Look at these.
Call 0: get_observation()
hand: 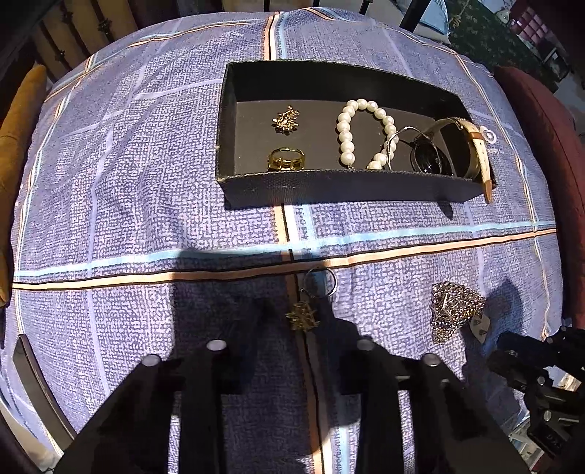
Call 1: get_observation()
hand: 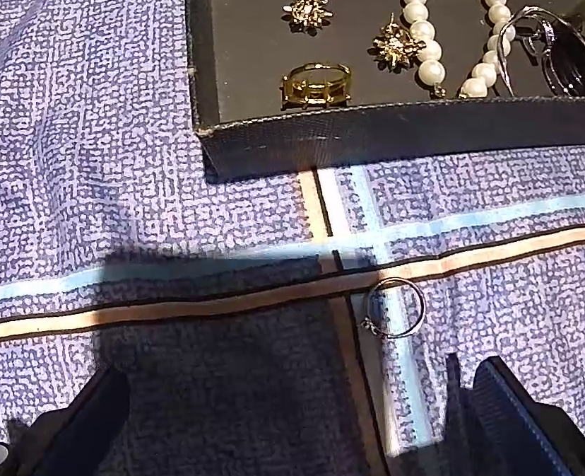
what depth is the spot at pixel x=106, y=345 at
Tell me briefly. I'd say 12.7 cm.
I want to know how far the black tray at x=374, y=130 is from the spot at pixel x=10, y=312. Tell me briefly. approx 13.4 cm
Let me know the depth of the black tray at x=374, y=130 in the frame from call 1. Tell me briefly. Maybe 12.0 cm.
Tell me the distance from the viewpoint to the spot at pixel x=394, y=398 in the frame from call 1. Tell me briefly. Estimated at 12.7 cm.
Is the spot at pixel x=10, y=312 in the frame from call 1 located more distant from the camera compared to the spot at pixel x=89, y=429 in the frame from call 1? yes
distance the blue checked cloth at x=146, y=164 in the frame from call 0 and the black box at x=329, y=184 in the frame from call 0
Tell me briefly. I'd say 13.3 cm.
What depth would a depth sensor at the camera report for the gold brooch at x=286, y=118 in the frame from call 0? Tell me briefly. Roughly 14.5 cm from the viewpoint.
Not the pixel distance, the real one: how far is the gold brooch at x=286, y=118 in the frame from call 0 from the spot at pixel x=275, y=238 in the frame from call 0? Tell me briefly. It's about 8.9 cm.
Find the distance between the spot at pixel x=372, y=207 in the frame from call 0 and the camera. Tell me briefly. I'd say 14.6 cm.
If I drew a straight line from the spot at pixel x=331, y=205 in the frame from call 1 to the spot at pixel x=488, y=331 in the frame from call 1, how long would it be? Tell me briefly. My estimate is 6.8 cm.
